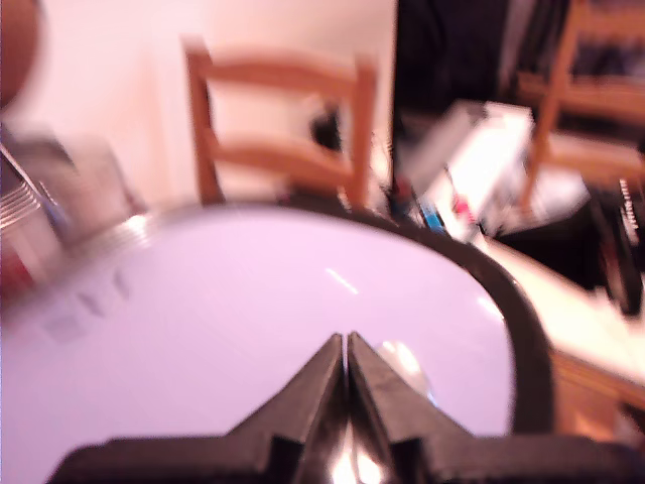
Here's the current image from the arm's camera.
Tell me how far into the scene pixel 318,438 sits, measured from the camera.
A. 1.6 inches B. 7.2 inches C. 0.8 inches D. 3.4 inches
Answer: D. 3.4 inches
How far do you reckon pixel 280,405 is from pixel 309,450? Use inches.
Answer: 0.5 inches
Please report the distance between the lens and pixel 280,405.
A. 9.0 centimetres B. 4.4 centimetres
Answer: A. 9.0 centimetres
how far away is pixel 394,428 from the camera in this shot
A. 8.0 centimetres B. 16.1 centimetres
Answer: A. 8.0 centimetres
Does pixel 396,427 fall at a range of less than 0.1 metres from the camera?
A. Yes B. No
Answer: A. Yes
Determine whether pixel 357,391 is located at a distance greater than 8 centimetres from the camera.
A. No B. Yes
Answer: B. Yes
